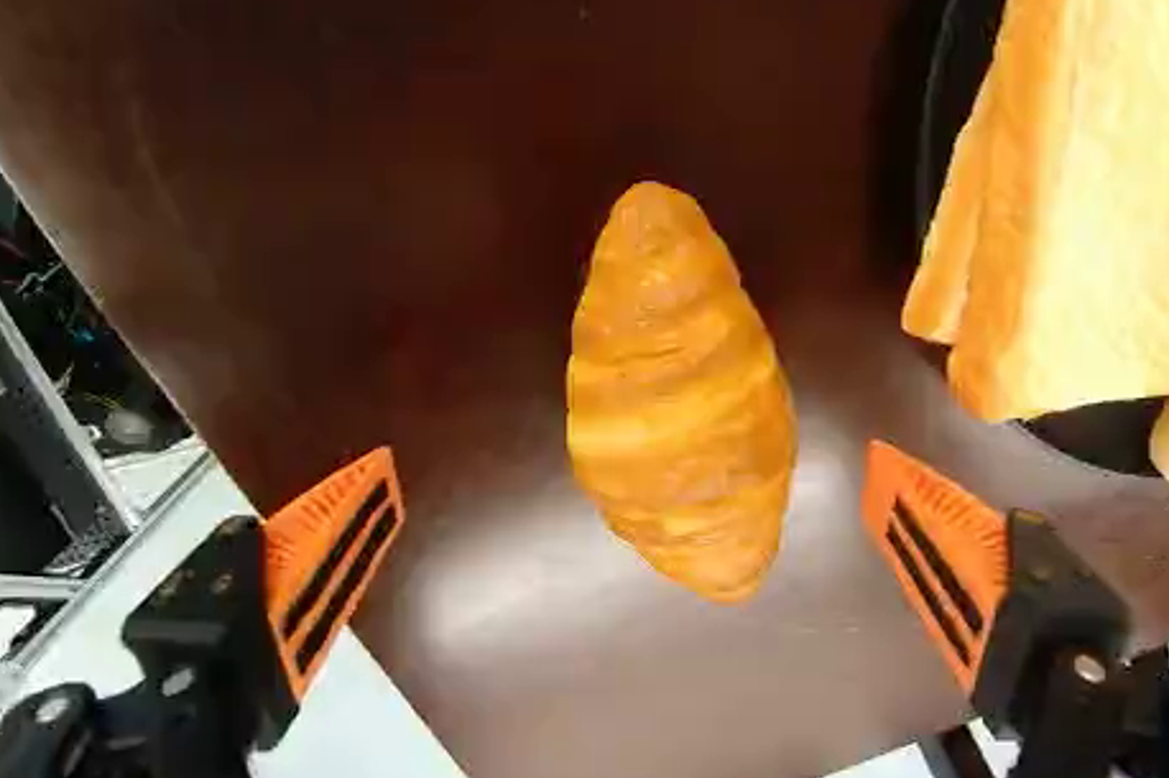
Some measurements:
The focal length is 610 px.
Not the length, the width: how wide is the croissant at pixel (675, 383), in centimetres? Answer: The width across the croissant at pixel (675, 383) works out to 6.1 cm.
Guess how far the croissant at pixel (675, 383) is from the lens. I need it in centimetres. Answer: The camera's distance to the croissant at pixel (675, 383) comes out to 15.9 cm.
